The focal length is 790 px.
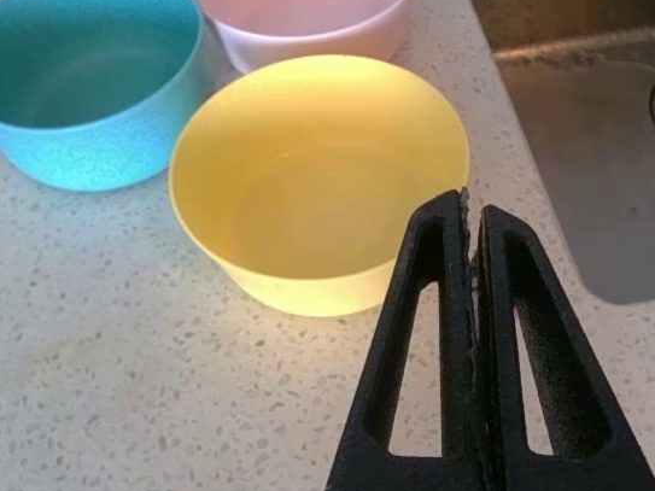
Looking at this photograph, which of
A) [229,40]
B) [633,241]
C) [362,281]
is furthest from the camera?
[633,241]

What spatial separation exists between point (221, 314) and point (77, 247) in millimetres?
79

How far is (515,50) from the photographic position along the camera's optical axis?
2.325 ft

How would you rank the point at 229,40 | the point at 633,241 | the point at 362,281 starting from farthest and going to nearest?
the point at 633,241 > the point at 229,40 > the point at 362,281

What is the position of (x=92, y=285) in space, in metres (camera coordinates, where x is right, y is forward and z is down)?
(-0.101, 0.351, 0.018)

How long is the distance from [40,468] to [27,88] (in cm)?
20.0

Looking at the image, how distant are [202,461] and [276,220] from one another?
109 millimetres

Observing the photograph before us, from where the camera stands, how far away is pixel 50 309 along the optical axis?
0.346m

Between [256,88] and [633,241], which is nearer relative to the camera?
[256,88]

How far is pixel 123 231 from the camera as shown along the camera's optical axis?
0.366 meters

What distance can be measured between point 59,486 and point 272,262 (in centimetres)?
12.0

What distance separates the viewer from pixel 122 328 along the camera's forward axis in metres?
0.337

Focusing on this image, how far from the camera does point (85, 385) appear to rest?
1.062 feet

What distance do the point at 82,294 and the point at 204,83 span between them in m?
0.111

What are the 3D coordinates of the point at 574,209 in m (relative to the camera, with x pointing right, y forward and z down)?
(0.197, 0.603, -0.028)

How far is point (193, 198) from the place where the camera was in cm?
32.5

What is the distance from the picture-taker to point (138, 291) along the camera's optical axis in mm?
346

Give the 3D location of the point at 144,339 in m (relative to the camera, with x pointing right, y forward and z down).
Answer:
(-0.075, 0.333, 0.039)

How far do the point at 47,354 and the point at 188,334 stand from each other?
0.059 meters

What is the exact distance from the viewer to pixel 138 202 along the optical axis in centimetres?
37.5

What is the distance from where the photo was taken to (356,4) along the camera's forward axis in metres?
0.434

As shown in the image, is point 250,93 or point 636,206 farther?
point 636,206

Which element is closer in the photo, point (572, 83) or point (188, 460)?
point (188, 460)
